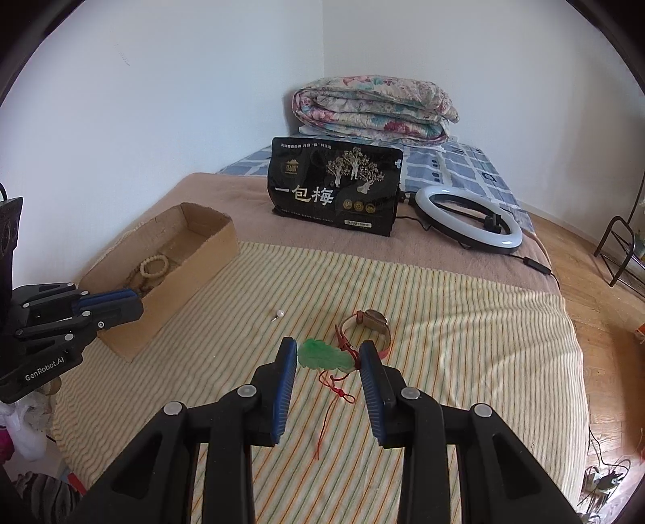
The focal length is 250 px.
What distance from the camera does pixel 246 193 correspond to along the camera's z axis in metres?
0.545

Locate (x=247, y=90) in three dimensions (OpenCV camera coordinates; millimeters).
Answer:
(-295, -727, 706)

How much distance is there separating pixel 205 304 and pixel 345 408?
0.724 ft

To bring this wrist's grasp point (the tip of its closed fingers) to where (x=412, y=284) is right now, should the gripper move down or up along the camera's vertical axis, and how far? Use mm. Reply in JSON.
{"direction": "up", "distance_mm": 31}

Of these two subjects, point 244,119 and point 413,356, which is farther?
point 244,119

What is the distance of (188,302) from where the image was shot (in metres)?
0.308

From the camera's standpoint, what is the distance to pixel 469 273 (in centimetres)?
34.3

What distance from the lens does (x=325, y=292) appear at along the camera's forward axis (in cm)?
31.8

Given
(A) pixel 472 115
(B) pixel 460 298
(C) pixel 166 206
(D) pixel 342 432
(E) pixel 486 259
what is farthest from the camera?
(A) pixel 472 115

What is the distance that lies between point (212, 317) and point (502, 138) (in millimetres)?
1680

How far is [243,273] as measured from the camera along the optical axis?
0.347 metres

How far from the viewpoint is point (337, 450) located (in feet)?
0.606

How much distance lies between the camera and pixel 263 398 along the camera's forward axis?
0.235ft

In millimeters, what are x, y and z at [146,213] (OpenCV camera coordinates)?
(-465, -176, 511)

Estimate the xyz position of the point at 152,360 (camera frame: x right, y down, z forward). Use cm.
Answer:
(-21.4, 9.9, 24.2)

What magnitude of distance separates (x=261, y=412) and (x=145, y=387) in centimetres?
25.8

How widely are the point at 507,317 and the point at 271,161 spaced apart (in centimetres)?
46.0

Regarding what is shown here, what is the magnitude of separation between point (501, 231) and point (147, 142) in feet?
2.887

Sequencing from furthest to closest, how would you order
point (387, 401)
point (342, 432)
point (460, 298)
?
point (460, 298) → point (342, 432) → point (387, 401)

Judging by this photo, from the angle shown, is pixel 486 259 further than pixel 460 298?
Yes

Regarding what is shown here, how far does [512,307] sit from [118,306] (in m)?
0.449

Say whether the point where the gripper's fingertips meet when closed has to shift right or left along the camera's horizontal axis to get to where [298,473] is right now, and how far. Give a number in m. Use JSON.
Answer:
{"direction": "left", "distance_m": 0.024}

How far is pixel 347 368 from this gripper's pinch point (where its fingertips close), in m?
0.017

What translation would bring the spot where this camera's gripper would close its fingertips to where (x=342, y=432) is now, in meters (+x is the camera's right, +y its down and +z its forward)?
(0.016, 0.103, 0.068)

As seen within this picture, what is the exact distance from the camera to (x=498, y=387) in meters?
0.208

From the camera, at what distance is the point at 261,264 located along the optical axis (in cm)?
35.9

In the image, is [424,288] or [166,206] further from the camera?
[166,206]
